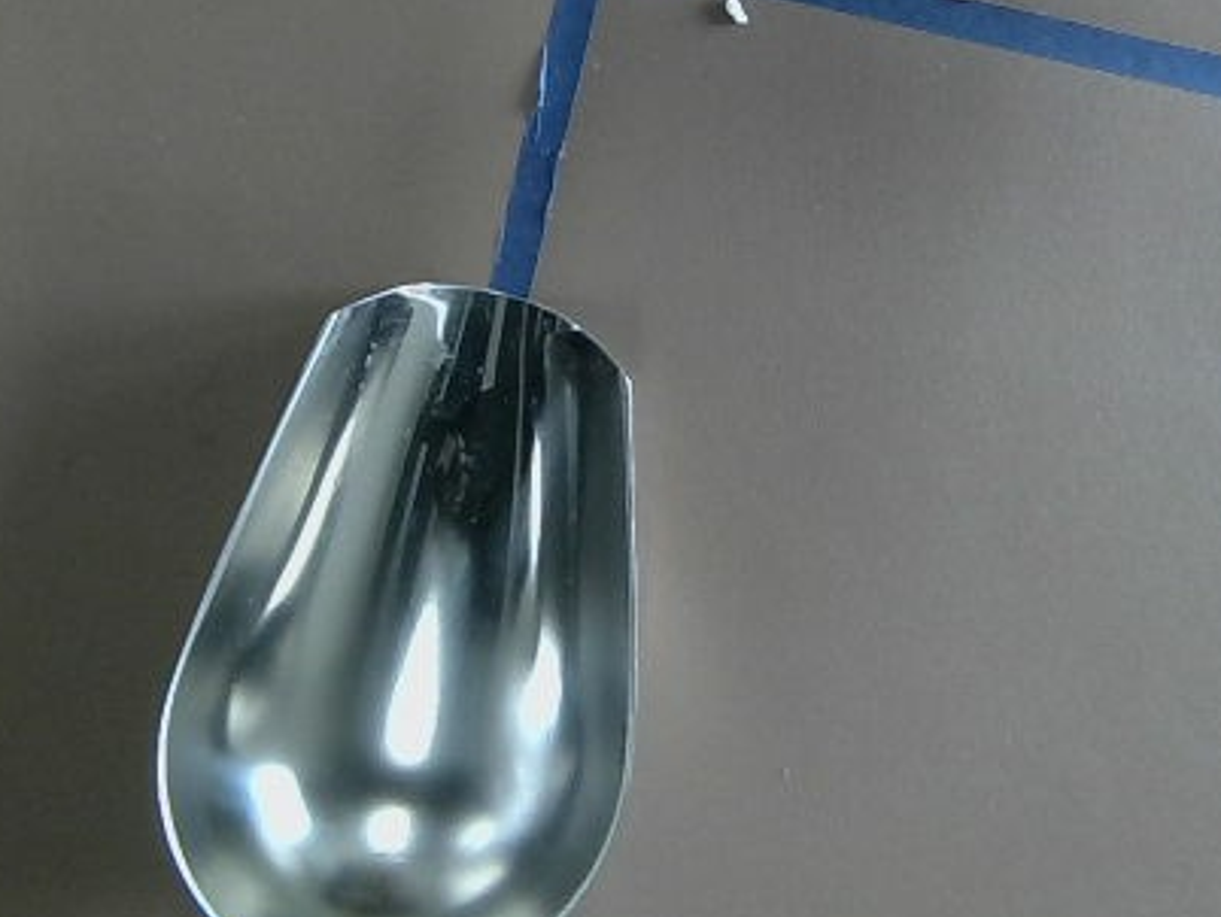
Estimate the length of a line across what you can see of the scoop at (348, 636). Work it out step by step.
True size ≈ 9.6 cm
Opposite edges: (189, 636), (633, 636)
Size in the image = 633 - 189 = 444 px
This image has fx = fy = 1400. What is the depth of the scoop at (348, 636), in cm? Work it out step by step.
Distance = focal length · true size / size in the image = 1400 · 9.6 / 444 = 30.3 cm
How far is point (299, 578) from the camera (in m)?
0.304
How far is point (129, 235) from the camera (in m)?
0.331
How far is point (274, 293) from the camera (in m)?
0.332
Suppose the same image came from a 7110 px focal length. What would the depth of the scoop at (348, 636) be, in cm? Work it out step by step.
Distance = focal length · true size / size in the image = 7110 · 9.6 / 444 = 153.7 cm
